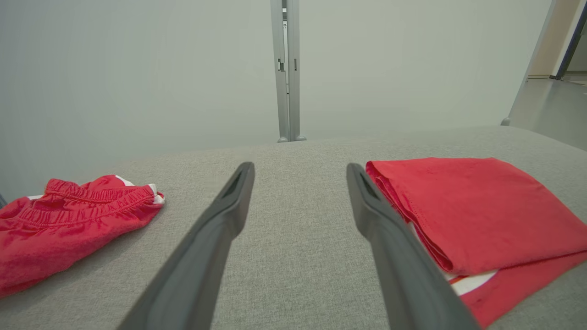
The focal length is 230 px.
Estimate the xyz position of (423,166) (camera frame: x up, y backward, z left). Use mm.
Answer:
(-11, -293, -173)

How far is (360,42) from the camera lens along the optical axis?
0.700 m

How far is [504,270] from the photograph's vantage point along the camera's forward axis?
0.644 feet

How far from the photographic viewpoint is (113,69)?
612mm

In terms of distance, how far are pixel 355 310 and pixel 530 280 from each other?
16.6 cm

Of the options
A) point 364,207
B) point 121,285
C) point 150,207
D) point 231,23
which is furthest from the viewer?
point 231,23

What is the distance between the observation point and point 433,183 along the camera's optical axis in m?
0.267

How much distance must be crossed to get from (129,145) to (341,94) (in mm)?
727

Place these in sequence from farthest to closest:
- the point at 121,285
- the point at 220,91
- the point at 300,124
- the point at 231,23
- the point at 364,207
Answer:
1. the point at 300,124
2. the point at 220,91
3. the point at 231,23
4. the point at 121,285
5. the point at 364,207

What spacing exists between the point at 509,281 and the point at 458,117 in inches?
35.71

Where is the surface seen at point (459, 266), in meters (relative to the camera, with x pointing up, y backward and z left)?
(-0.090, -0.180, -0.137)

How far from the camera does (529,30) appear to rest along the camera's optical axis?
0.774 metres

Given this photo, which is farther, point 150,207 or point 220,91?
point 220,91

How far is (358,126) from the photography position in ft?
2.768

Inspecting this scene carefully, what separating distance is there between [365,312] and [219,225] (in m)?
0.176

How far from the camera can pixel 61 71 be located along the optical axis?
1.923ft

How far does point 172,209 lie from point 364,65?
702 mm

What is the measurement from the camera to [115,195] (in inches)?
10.50

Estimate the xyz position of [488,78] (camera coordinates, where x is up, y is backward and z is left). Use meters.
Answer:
(0.310, -0.841, -0.758)

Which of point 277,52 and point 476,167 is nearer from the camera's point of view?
point 476,167

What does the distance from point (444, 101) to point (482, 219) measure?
797mm

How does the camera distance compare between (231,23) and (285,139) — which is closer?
(231,23)

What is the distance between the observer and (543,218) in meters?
0.226
